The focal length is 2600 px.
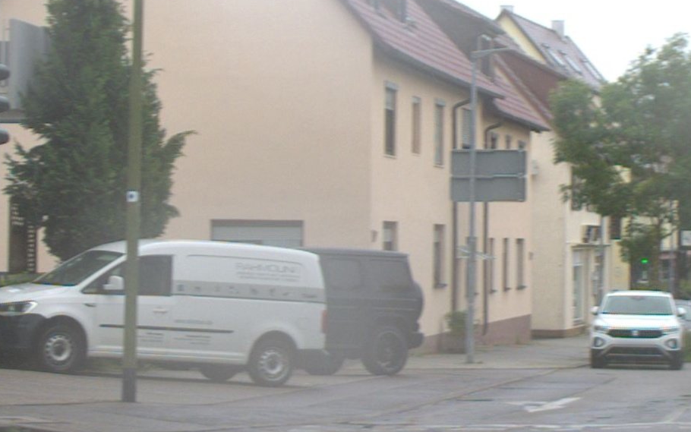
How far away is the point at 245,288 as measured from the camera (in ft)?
110

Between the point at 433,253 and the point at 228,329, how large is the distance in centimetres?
2352

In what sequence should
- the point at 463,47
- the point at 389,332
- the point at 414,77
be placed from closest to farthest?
the point at 389,332, the point at 414,77, the point at 463,47

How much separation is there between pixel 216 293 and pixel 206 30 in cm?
2006

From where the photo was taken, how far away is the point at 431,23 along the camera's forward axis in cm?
6005

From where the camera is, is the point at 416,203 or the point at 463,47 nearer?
the point at 416,203

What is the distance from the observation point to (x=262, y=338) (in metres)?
33.5

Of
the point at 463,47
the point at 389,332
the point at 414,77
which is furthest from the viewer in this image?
the point at 463,47

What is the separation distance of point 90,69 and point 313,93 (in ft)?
55.0

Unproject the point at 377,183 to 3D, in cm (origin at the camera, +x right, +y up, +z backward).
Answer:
(64, 64, -5197)

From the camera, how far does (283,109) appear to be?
52.3 metres

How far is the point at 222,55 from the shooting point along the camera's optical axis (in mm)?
52605

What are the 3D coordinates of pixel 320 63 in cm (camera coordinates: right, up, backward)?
(-50, 304, -5221)

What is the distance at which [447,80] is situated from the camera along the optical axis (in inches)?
2304

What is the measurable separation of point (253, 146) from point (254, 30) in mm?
2320

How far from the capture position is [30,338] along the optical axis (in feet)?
106

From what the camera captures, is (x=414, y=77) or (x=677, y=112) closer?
(x=414, y=77)

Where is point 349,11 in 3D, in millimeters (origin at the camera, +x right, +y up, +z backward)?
(81, 4055, -52085)

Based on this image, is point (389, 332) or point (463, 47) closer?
point (389, 332)

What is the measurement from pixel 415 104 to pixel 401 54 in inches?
96.4

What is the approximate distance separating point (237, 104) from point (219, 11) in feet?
6.27

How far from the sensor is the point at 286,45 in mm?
52370

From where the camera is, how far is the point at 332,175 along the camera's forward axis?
52167mm
